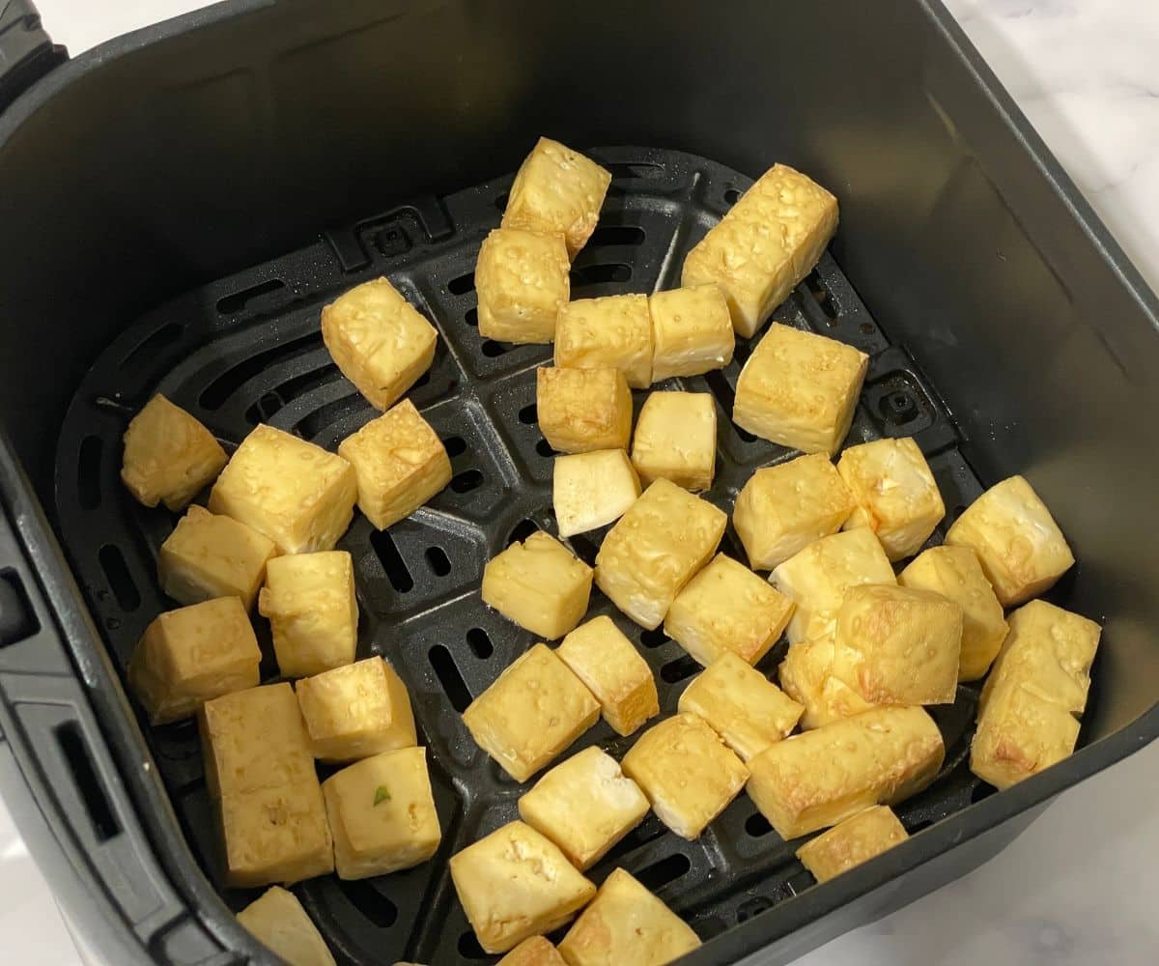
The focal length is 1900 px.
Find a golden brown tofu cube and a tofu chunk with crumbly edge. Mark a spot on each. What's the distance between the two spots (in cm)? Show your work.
Golden brown tofu cube: at (846, 768), depth ≈ 43.8 cm
Tofu chunk with crumbly edge: at (1032, 694), depth ≈ 44.6 cm
Gap in the image plane ≈ 4.8 cm
Depth gap = 44.6 - 43.8 = 0.8 cm
Straight-line distance = √(gap in the image plane² + depth gap²) = √(4.8² + 0.8²) = 4.9 cm
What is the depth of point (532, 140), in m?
0.527
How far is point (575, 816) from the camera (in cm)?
44.0
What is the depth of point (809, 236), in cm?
50.0
